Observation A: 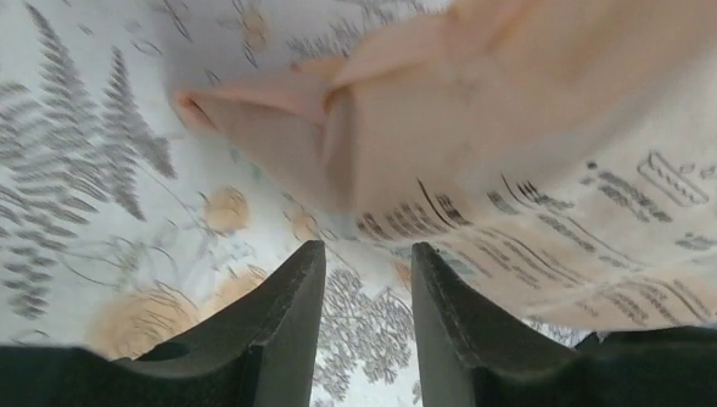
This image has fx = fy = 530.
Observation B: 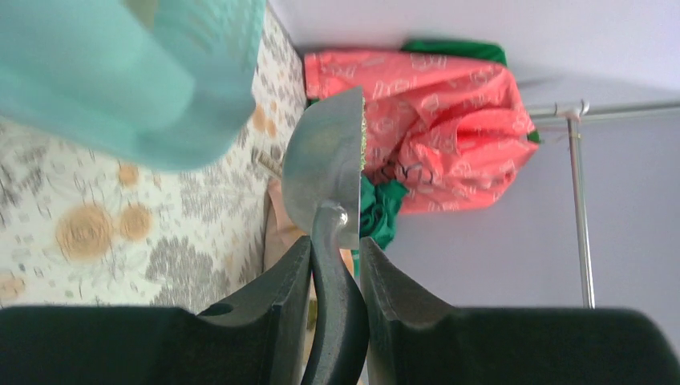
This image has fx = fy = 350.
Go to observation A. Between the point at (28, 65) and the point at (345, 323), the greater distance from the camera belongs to the point at (345, 323).
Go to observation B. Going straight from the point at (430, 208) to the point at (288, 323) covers 897 mm.
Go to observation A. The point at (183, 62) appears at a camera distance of 202 mm.
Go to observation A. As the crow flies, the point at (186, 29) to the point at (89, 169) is 65 mm.
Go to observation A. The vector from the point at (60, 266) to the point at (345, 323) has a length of 124 mm.
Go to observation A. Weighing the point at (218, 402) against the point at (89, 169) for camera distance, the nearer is the point at (218, 402).
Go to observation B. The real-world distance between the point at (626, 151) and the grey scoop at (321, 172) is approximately 989 mm.
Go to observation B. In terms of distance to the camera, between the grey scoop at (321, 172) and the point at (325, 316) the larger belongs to the grey scoop at (321, 172).
